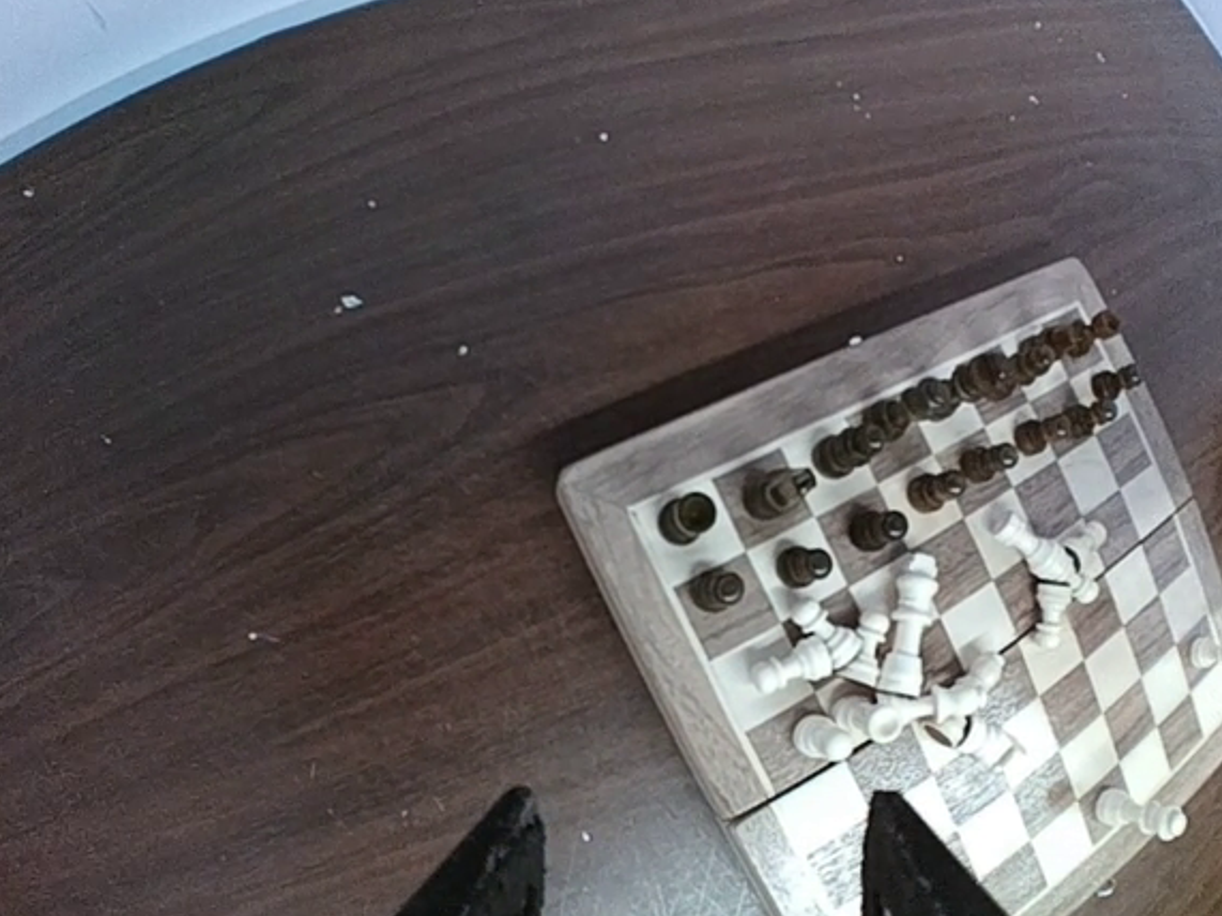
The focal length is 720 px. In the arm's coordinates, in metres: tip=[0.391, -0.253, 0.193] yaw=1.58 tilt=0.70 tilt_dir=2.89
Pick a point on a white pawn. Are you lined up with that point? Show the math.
White pawn: at (818, 737)
Spot straight below the gripper: (604, 705)
Gap right in the picture ≈ 0.072 m
Gap up in the picture ≈ -0.009 m
Picture right, in the arm's axes = (cos(yaw), sin(yaw)) = (cos(1.58), sin(1.58)) = (-0.009, 1.000)
Picture up, in the arm's axes = (-sin(yaw), cos(yaw)) = (-1.000, -0.009)
Move = gap right * picture right + gap up * picture up = 0.072 * (-0.009, 1.000) + (-0.009) * (-1.000, -0.009) = (0.008, 0.072) m
Goal = tip + move = (0.391, -0.253) + (0.008, 0.072) = (0.399, -0.181) m
Distance to move = sqrt(0.008^2 + 0.072^2) = 0.072 m
Lined up (within 0.02 m)? 0.072 >= 0.02, so no
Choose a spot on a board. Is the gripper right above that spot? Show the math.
Board: at (1113, 709)
Spot straight below the gripper: (604, 705)
Gap right in the picture ≈ 0.234 m
Gap up in the picture ≈ -0.017 m
Picture right, in the arm's axes = (cos(yaw), sin(yaw)) = (cos(1.58), sin(1.58)) = (-0.009, 1.000)
Picture up, in the arm's axes = (-sin(yaw), cos(yaw)) = (-1.000, -0.009)
Move = gap right * picture right + gap up * picture up = 0.234 * (-0.009, 1.000) + (-0.017) * (-1.000, -0.009) = (0.015, 0.234) m
Goal = tip + move = (0.391, -0.253) + (0.015, 0.234) = (0.406, -0.019) m
Distance to move = sqrt(0.015^2 + 0.234^2) = 0.234 m
Lined up (within 0.02 m)? 0.234 >= 0.02, so no
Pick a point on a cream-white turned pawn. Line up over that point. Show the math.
Cream-white turned pawn: at (1161, 818)
Spot straight below the gripper: (604, 705)
Gap right in the picture ≈ 0.225 m
Gap up in the picture ≈ -0.063 m
Picture right, in the arm's axes = (cos(yaw), sin(yaw)) = (cos(1.58), sin(1.58)) = (-0.009, 1.000)
Picture up, in the arm's axes = (-sin(yaw), cos(yaw)) = (-1.000, -0.009)
Move = gap right * picture right + gap up * picture up = 0.225 * (-0.009, 1.000) + (-0.063) * (-1.000, -0.009) = (0.061, 0.226) m
Goal = tip + move = (0.391, -0.253) + (0.061, 0.226) = (0.452, -0.027) m
Distance to move = sqrt(0.061^2 + 0.226^2) = 0.234 m
Lined up before the move (within 0.02 m)? 0.234 >= 0.02, so no
